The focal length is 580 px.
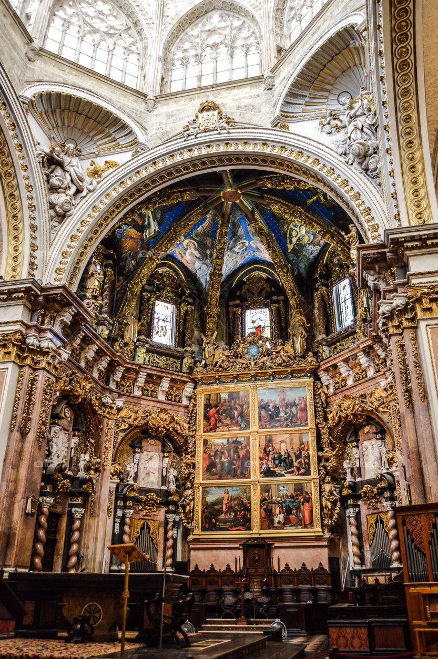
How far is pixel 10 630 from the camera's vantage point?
33.6 ft

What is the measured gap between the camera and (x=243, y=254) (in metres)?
24.5

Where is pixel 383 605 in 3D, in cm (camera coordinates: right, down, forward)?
(347, 584, 1222)

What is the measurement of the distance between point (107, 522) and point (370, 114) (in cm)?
1488

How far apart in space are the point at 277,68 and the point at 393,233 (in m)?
8.47

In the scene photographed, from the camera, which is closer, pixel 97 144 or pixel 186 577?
pixel 186 577

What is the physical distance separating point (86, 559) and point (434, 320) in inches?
495

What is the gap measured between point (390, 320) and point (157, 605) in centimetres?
875

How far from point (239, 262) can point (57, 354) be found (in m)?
10.6

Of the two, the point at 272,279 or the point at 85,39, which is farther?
the point at 272,279

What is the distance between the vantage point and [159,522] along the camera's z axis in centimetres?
2034

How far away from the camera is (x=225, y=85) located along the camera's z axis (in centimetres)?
1958

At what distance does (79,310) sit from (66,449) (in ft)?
14.3

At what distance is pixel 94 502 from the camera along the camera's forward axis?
18696 mm

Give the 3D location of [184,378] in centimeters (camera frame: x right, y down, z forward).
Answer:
(-134, 189, 2222)

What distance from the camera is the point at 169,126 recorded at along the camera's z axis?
19.5m

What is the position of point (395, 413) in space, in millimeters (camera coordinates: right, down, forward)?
(4854, 2305, 15850)

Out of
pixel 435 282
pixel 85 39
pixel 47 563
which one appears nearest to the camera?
pixel 435 282

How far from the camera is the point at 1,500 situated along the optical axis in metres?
14.0

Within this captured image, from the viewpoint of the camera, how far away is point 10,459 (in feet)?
47.4

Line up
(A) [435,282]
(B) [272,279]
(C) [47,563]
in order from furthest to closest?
(B) [272,279] → (C) [47,563] → (A) [435,282]

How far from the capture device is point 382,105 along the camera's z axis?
14.5m

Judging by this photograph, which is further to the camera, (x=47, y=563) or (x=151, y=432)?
(x=151, y=432)
